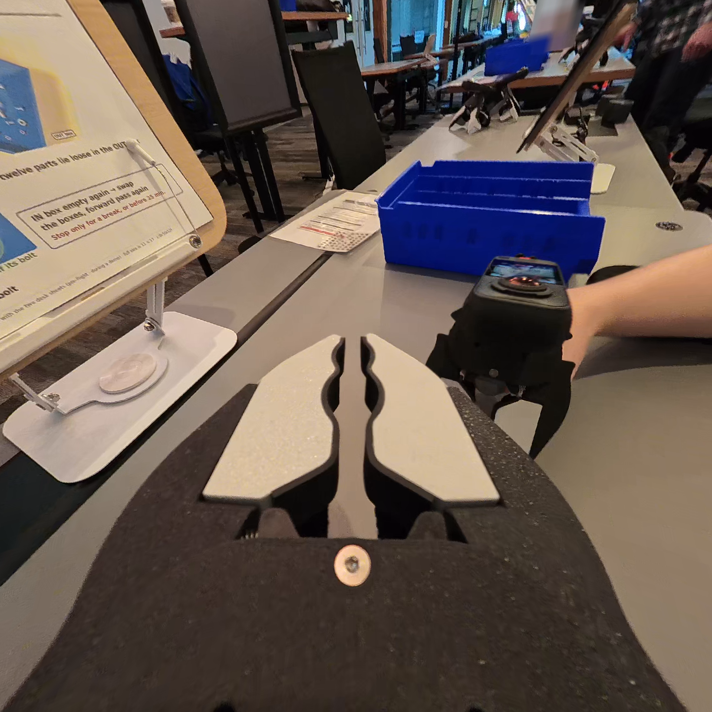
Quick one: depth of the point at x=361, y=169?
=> Approximately 1192 mm.
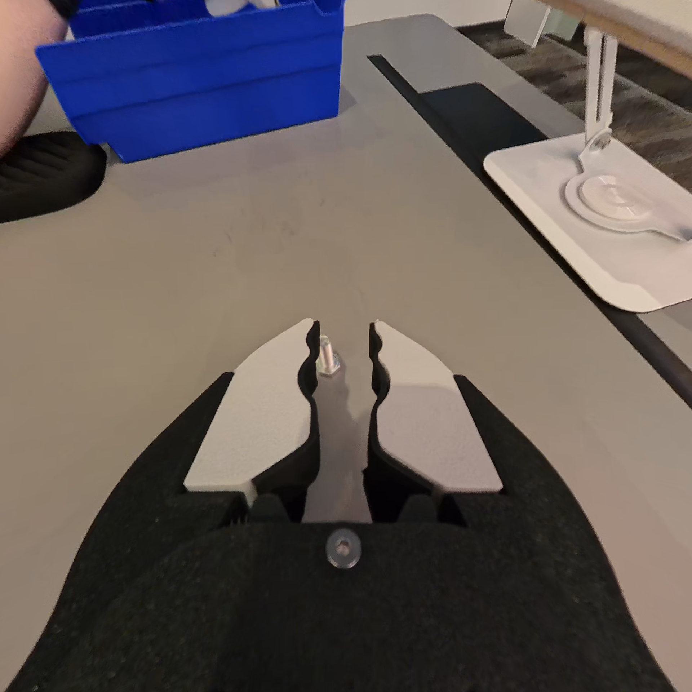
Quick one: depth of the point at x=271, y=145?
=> Approximately 347 mm.
